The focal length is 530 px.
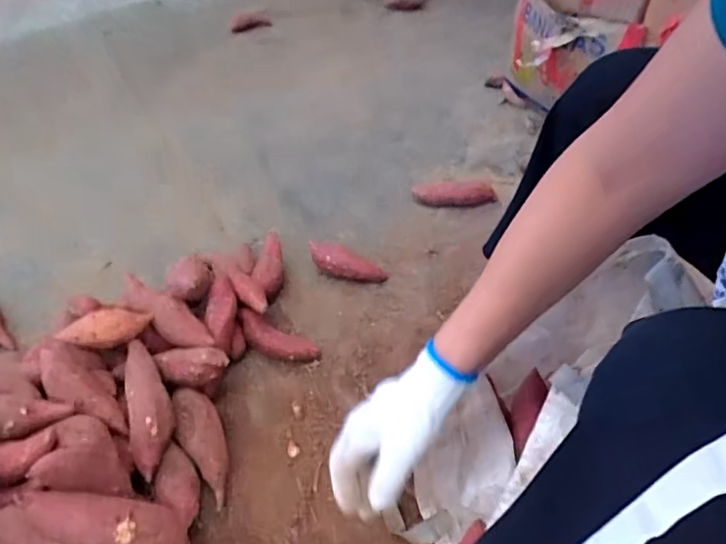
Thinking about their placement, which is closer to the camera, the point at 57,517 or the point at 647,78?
the point at 647,78

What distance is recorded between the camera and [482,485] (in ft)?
2.133

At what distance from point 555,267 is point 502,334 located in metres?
0.070

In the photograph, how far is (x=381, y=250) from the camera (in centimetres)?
114.6

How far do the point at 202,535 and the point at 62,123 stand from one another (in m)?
1.291

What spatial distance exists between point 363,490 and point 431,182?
0.994 metres

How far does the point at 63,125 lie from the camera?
152.3cm

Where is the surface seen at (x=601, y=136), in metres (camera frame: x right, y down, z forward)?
(0.180, -0.102, 0.398)

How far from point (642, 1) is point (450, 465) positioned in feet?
4.471

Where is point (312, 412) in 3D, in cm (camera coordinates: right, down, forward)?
(-7.9, 21.9, 83.0)

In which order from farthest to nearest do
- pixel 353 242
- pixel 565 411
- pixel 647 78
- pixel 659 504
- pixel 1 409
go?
pixel 353 242 → pixel 1 409 → pixel 565 411 → pixel 647 78 → pixel 659 504

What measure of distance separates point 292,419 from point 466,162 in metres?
0.986

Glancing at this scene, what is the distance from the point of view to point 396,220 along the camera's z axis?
1.243 m

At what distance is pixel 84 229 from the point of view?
1238 mm

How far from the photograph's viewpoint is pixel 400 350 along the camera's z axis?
92.2 centimetres

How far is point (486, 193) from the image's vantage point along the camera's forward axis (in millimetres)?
1328

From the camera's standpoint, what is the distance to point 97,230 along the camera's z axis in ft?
4.063

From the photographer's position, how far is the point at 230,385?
0.880 meters

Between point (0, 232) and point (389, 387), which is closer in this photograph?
point (389, 387)

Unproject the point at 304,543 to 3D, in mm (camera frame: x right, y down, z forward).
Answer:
(-74, 345, 677)

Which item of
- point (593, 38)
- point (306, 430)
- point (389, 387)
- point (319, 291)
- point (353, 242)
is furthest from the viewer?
point (593, 38)

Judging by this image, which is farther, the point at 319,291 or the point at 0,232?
the point at 0,232

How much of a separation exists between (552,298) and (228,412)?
1.881 feet
